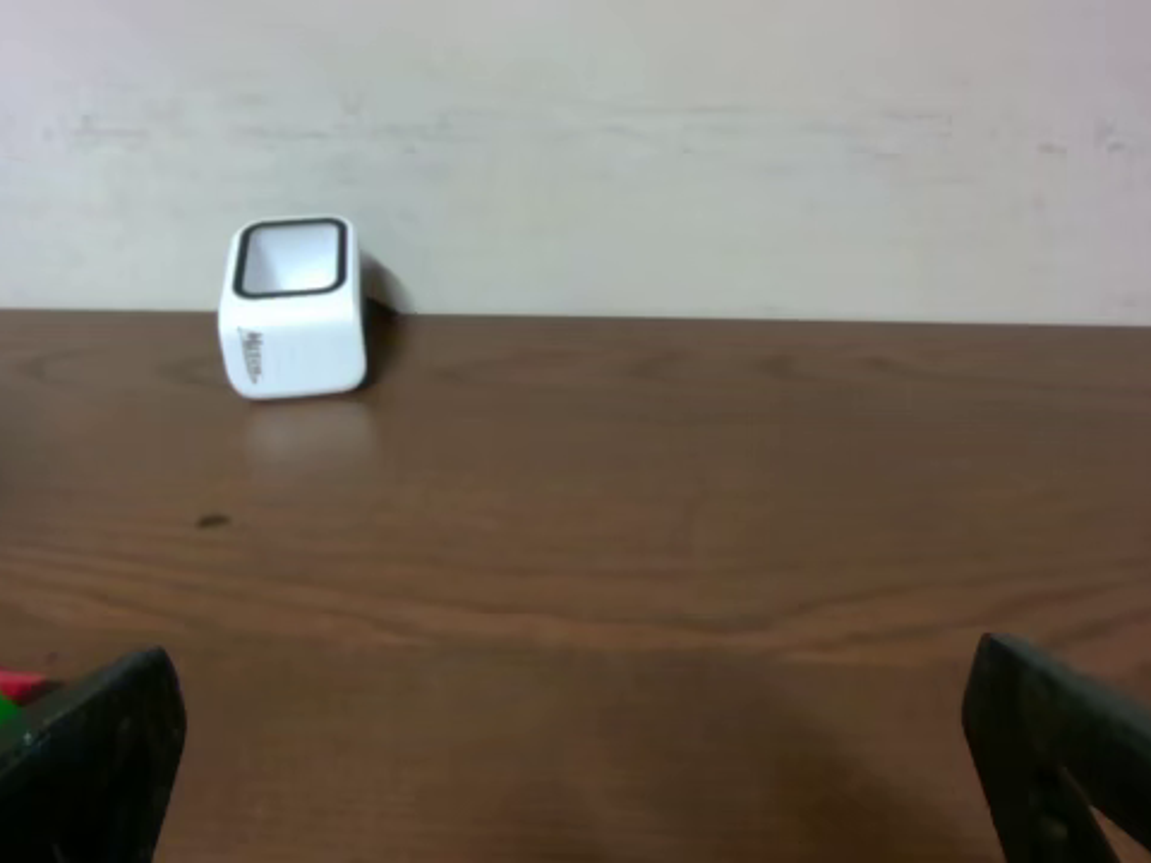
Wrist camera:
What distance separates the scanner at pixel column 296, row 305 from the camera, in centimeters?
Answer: 48.5 centimeters or so.
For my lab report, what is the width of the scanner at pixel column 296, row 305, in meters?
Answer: My estimate is 0.087 meters.
